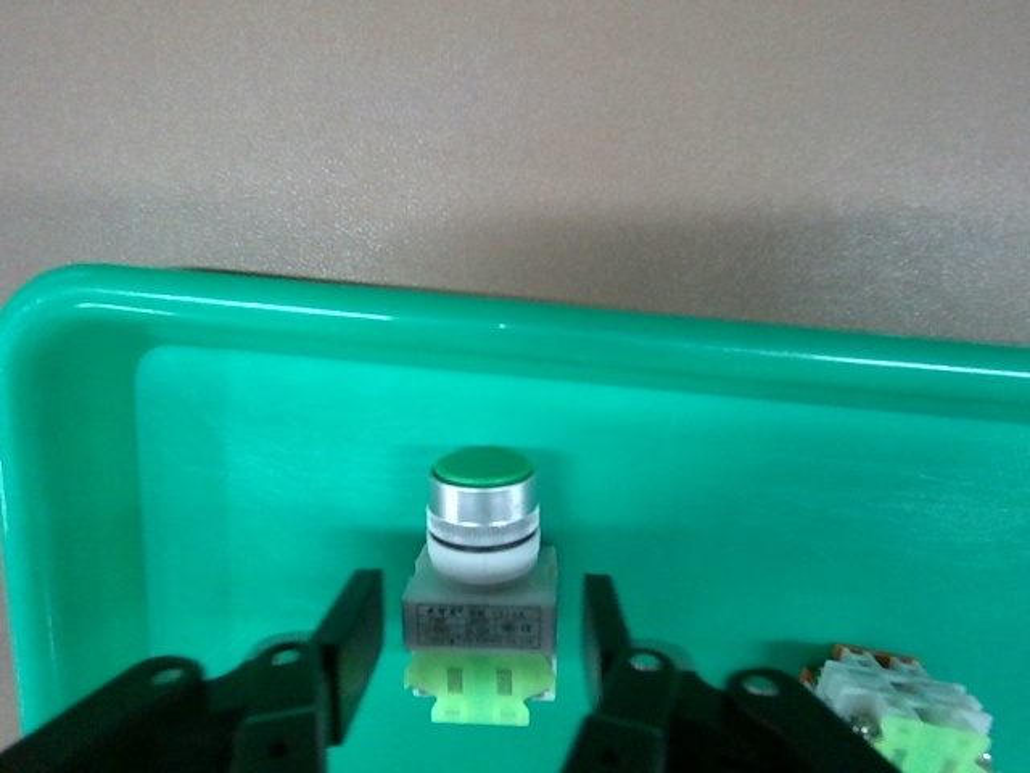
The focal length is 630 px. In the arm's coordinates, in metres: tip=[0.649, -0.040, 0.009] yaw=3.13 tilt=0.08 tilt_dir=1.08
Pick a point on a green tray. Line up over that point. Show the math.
Green tray: pixel (219, 442)
Where the gripper would land: (480, 629)
Offset right in the picture ≈ -0.070 m
Offset up in the picture ≈ 0.049 m
Picture right, in the arm's axes = (cos(yaw), sin(yaw)) = (cos(3.13), sin(3.13)) = (-1.000, 0.012)
Picture up, in the arm's axes = (-sin(yaw), cos(yaw)) = (-0.012, -1.000)
Move = offset right × picture right + offset up × picture up = -0.070 × (-1.000, 0.012) + 0.049 × (-0.012, -1.000) = (0.069, -0.050) m
Goal = tip + move = (0.649, -0.040) + (0.069, -0.050) = (0.718, -0.090) m
Distance to move = √(0.069² + (-0.050)²) = 0.085 m
Lined up before moving (within 0.02 m)? 0.085 ≥ 0.02, so no
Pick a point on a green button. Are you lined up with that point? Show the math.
Green button: pixel (477, 467)
Where the gripper would land: (480, 629)
Offset right in the picture ≈ 0.001 m
Offset up in the picture ≈ 0.047 m
Picture right, in the arm's axes = (cos(yaw), sin(yaw)) = (cos(3.13), sin(3.13)) = (-1.000, 0.012)
Picture up, in the arm's axes = (-sin(yaw), cos(yaw)) = (-0.012, -1.000)
Move = offset right × picture right + offset up × picture up = 0.001 × (-1.000, 0.012) + 0.047 × (-0.012, -1.000) = (-0.002, -0.047) m
Goal = tip + move = (0.649, -0.040) + (-0.002, -0.047) = (0.647, -0.087) m
Distance to move = √((-0.002)² + (-0.047)²) = 0.047 m
Lined up (within 0.02 m)? 0.047 ≥ 0.02, so no
